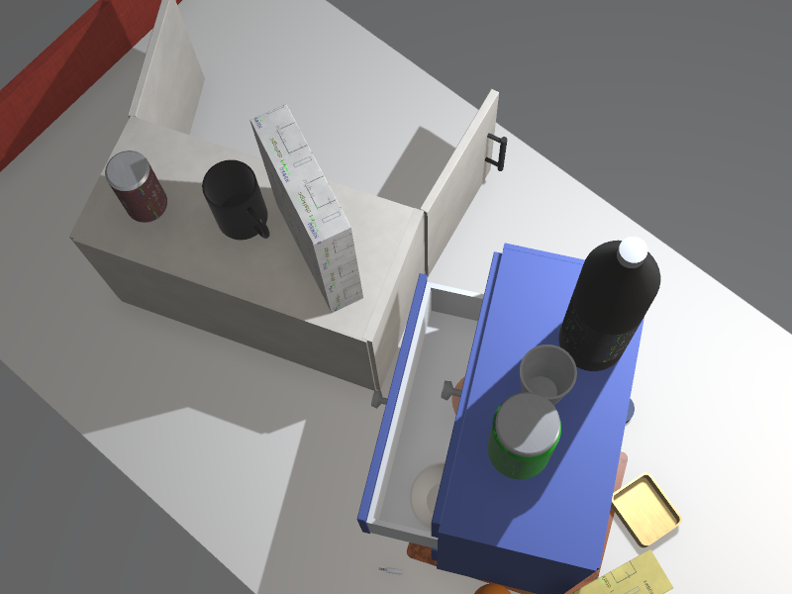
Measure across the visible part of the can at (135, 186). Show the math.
True size ~ 6.4 cm
Edge pixels: (118, 198), (154, 174)
Size in pixels = sqrt((154 - 118)**2 + (198 - 174)**2) = 43 px
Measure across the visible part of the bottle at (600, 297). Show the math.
True size ~ 8.4 cm
Edge pixels: (576, 284), (640, 320)
Size in pixels = sqrt((640 - 576)**2 + (320 - 284)**2) = 73 px
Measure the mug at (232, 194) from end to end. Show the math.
True size ~ 12.5 cm
Edge pixels: (222, 162), (247, 238)
Size in pixels = sqrt((247 - 222)**2 + (238 - 162)**2) = 80 px
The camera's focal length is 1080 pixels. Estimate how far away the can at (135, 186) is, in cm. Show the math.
Depth = focal length * true size / size in pixels = 1080 * 6.4 / 43 = 160.7 cm
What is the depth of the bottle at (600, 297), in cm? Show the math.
Depth = focal length * true size / size in pixels = 1080 * 8.4 / 73 = 124.3 cm
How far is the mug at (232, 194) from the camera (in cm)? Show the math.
Depth = focal length * true size / size in pixels = 1080 * 12.5 / 80 = 168.8 cm
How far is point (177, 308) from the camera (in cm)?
183.6
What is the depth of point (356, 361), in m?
1.73
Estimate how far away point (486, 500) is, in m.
1.36
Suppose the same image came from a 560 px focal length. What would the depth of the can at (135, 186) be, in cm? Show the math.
Depth = focal length * true size / size in pixels = 560 * 6.4 / 43 = 83.3 cm
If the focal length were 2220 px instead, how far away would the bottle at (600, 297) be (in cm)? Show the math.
Depth = focal length * true size / size in pixels = 2220 * 8.4 / 73 = 255.5 cm
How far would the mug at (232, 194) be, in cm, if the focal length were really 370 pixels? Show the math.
Depth = focal length * true size / size in pixels = 370 * 12.5 / 80 = 57.8 cm
